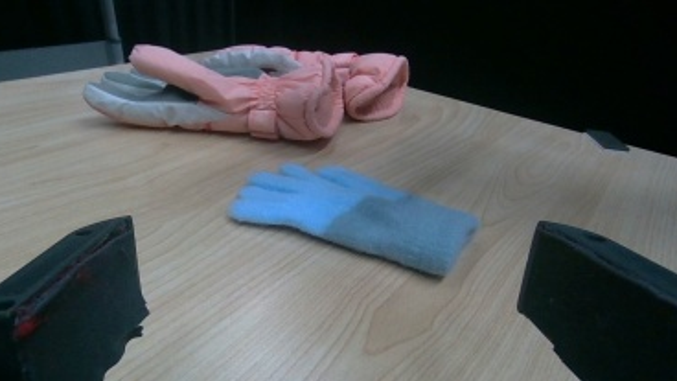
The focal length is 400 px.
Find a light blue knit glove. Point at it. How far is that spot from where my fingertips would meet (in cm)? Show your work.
Where the fingertips would meet: at (326, 247), depth ≈ 11.4 cm
Light blue knit glove: at (332, 203), depth ≈ 23.0 cm
Ahead = object depth - fingertip depth = 23.0 - 11.4 = 11.6 cm
Right of the fingertips ≈ 1.3 cm
Down from the fingertips ≈ -1.8 cm
Straight-line distance = √(ahead² + right² + down²) = √(11.6² + 1.3² + (-1.8)²) = 11.8 cm
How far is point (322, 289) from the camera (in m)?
0.188
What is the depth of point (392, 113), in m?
0.394
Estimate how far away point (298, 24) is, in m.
0.794
